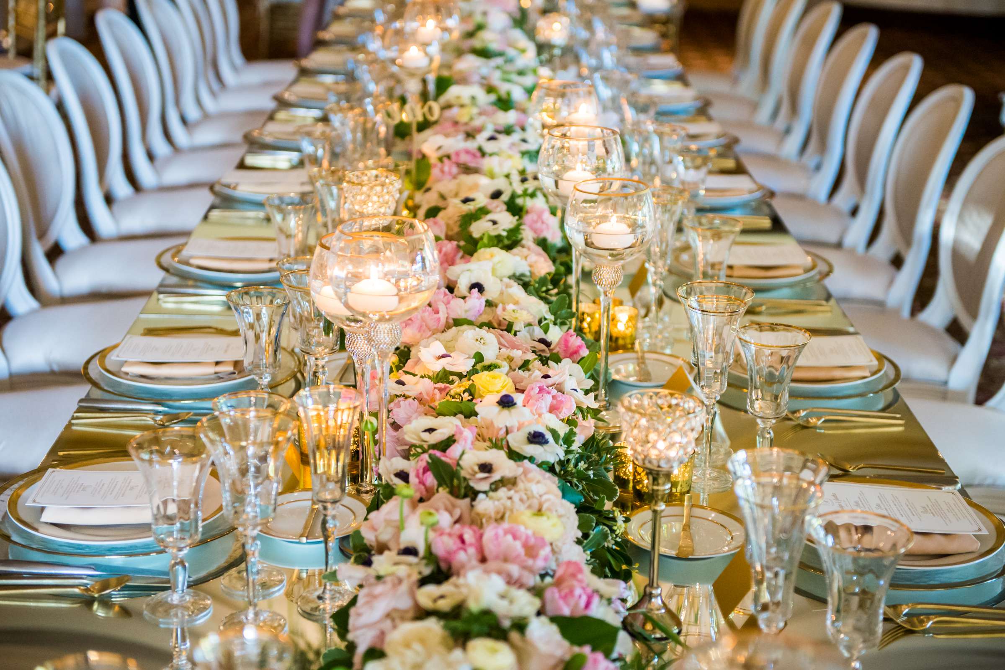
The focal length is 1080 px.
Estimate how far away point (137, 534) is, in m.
1.42
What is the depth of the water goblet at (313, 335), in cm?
159.3
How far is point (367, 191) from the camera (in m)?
1.93
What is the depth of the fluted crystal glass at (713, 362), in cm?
152.0
